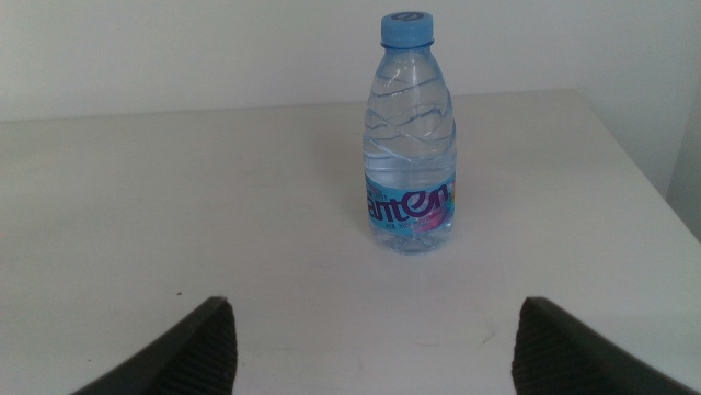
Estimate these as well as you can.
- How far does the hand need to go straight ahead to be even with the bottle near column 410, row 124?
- That'd be 8.1 in.
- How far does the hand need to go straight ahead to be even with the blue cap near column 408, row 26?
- That'd be 7.8 in.
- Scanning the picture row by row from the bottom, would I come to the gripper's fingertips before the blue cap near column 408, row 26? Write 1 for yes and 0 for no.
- 1.
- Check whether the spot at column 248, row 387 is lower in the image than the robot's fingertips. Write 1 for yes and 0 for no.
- 1.
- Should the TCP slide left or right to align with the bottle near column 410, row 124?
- Right, as far as I can tell.
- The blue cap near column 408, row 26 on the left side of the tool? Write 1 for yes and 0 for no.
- 0
